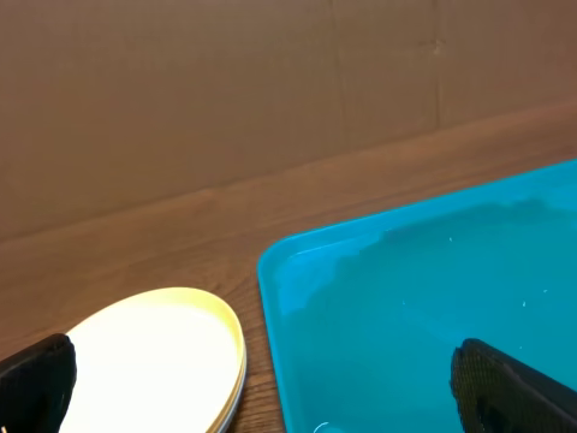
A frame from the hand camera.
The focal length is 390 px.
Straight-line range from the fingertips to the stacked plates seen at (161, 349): 25.8 centimetres.
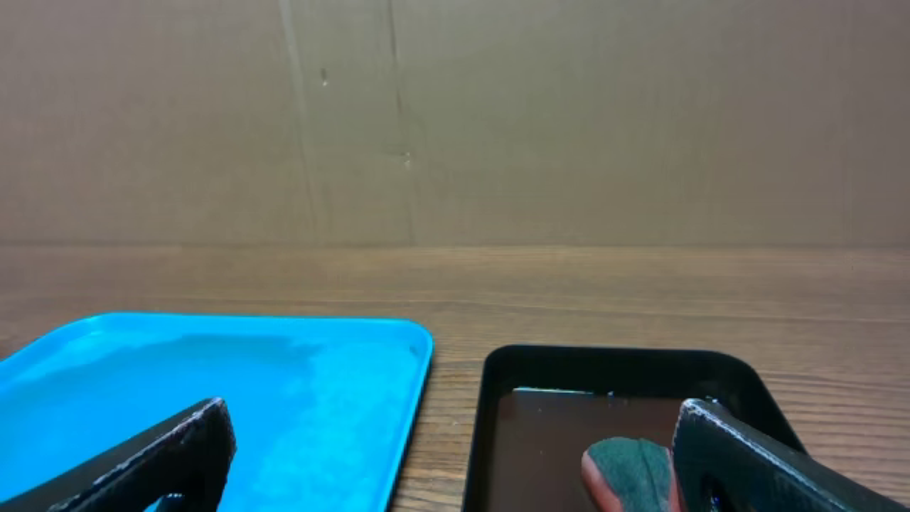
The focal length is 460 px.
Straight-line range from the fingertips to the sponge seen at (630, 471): 21.8 centimetres.
